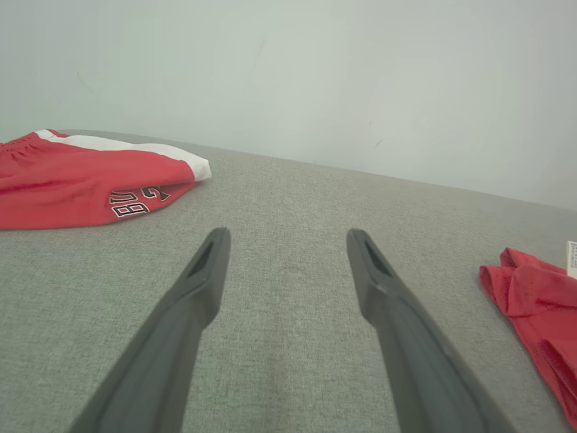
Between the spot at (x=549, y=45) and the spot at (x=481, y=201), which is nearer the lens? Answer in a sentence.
Of the spot at (x=481, y=201) and the spot at (x=549, y=45), the lower depth value goes to the spot at (x=481, y=201).
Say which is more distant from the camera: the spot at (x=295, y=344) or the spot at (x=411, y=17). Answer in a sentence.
Of the spot at (x=295, y=344) and the spot at (x=411, y=17), the more remote from the camera is the spot at (x=411, y=17).
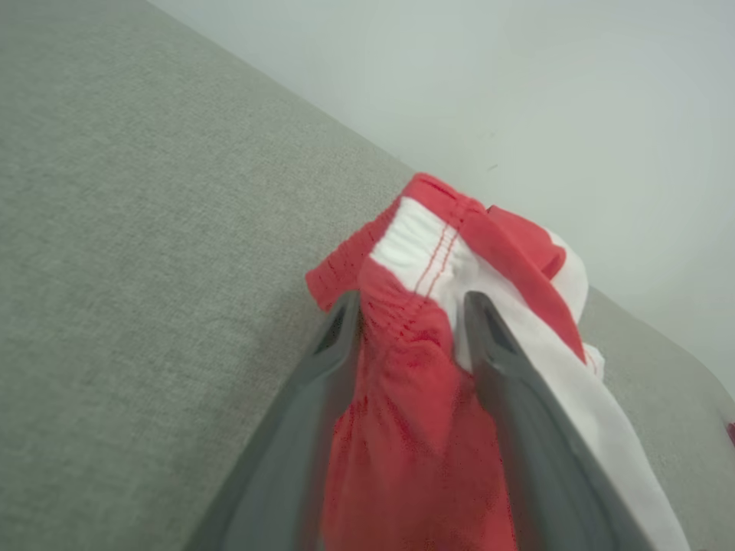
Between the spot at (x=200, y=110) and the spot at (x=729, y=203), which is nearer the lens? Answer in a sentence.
Of the spot at (x=729, y=203) and the spot at (x=200, y=110), the lower depth value goes to the spot at (x=200, y=110).
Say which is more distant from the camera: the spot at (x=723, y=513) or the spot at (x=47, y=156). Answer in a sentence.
Of the spot at (x=723, y=513) and the spot at (x=47, y=156), the more remote from the camera is the spot at (x=723, y=513).
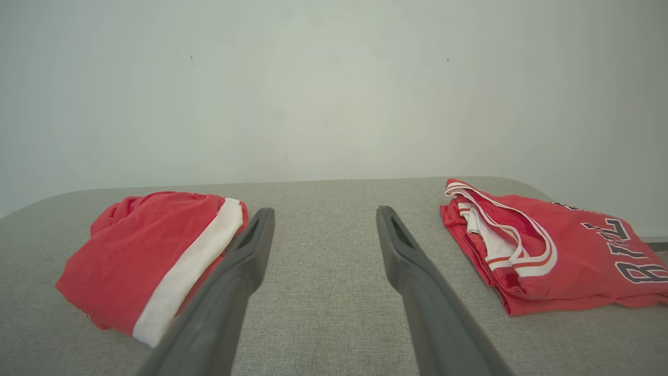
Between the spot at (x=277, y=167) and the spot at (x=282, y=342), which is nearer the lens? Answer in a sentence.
Of the spot at (x=282, y=342) and the spot at (x=277, y=167), the lower depth value goes to the spot at (x=282, y=342).
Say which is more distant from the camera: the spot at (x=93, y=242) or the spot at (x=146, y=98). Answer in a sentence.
Of the spot at (x=93, y=242) and the spot at (x=146, y=98), the more remote from the camera is the spot at (x=146, y=98).
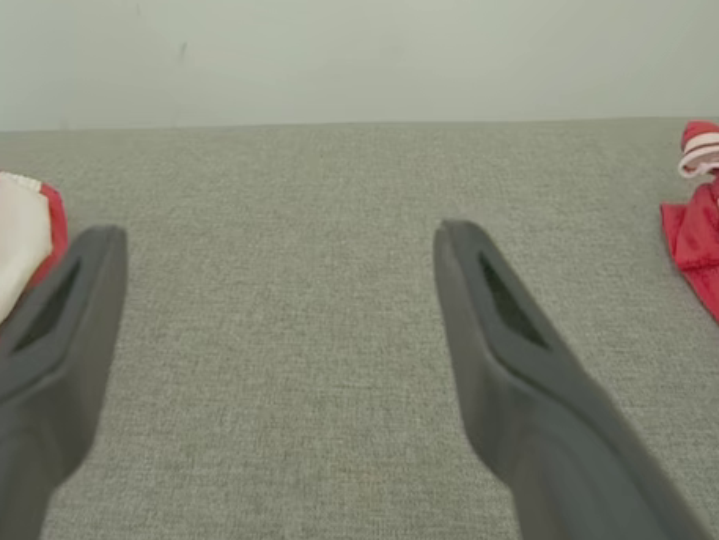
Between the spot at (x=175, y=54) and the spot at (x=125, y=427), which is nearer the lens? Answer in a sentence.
Of the spot at (x=125, y=427) and the spot at (x=175, y=54), the lower depth value goes to the spot at (x=125, y=427).
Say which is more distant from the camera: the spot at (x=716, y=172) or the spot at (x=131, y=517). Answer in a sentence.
Of the spot at (x=716, y=172) and the spot at (x=131, y=517), the more remote from the camera is the spot at (x=716, y=172).
